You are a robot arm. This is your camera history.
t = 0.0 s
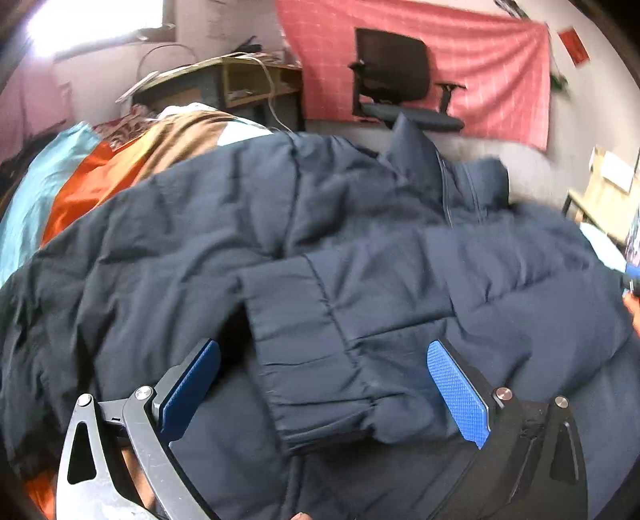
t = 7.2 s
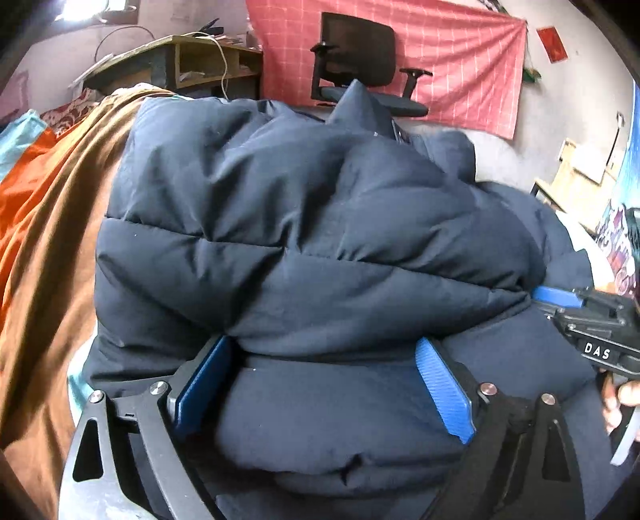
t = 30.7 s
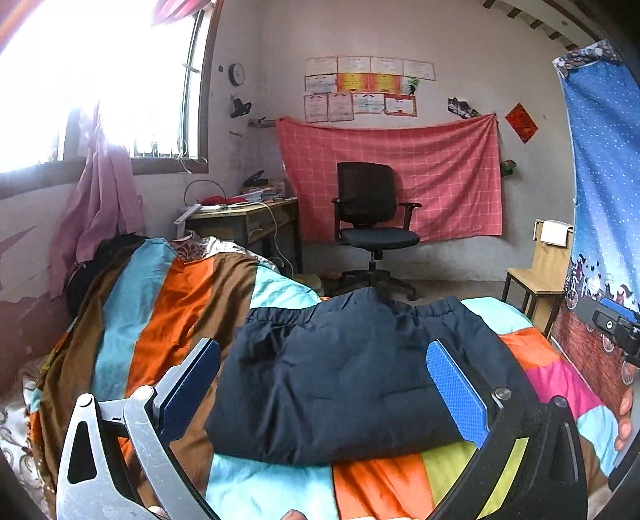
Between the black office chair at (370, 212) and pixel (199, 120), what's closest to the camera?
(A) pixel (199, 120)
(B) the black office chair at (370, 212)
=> A
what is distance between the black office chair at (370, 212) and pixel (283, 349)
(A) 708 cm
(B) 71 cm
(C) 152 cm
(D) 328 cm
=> C
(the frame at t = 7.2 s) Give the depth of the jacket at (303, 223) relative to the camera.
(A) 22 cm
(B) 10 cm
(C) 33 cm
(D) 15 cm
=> B
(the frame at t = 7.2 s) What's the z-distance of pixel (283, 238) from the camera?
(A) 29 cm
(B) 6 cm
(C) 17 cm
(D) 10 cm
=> D
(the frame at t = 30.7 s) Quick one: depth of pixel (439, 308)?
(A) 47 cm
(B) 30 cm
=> A
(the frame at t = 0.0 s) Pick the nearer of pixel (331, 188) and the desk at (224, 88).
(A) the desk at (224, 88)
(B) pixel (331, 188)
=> B
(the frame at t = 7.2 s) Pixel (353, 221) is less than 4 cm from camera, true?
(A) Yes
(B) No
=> B
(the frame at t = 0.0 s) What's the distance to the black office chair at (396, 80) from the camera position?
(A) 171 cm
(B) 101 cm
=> B
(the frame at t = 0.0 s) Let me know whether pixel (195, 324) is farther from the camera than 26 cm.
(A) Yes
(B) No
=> B
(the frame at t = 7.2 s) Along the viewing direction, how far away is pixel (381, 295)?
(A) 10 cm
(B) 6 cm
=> A
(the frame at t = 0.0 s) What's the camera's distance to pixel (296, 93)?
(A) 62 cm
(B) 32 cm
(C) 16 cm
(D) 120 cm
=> D
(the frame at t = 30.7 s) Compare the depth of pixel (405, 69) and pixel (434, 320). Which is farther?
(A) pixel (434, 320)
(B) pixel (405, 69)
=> B
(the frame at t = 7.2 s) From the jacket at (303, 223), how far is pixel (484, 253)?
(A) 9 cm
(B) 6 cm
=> A
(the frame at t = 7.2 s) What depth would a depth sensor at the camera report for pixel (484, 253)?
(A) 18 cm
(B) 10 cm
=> B
